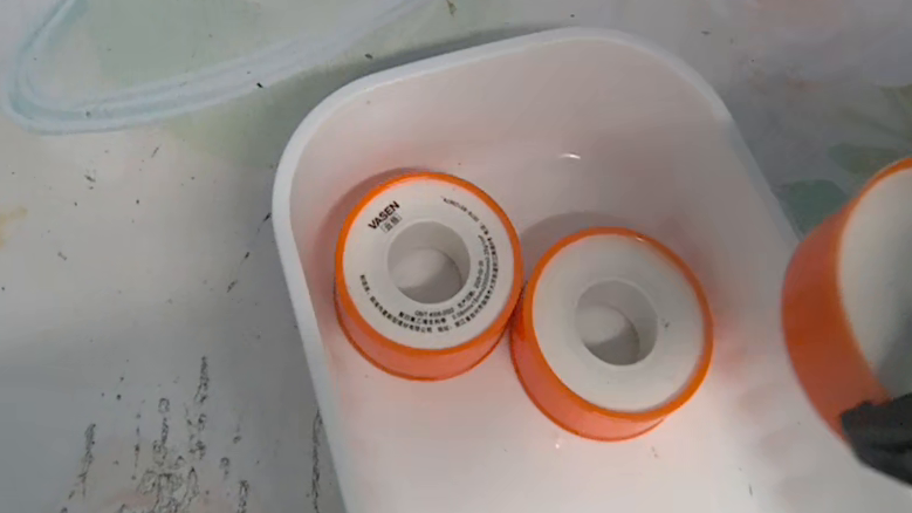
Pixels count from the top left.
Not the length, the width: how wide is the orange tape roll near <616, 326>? Roughly 7.0 cm.
